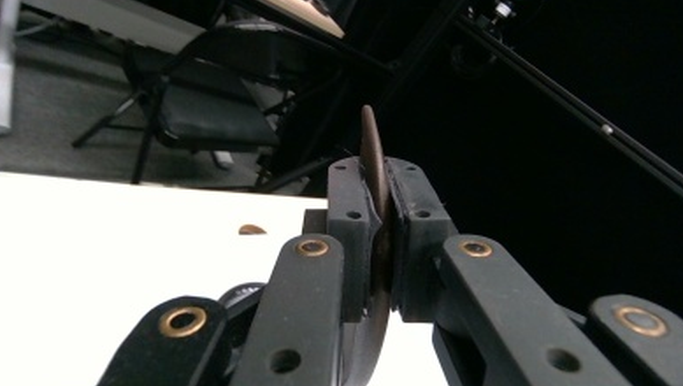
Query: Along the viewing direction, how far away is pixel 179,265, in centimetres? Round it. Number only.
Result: 40
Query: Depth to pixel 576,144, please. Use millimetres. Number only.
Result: 1036
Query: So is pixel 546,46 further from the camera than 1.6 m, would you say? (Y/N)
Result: N.
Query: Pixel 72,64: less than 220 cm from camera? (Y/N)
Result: Y.
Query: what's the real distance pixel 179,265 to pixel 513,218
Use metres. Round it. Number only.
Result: 1.02
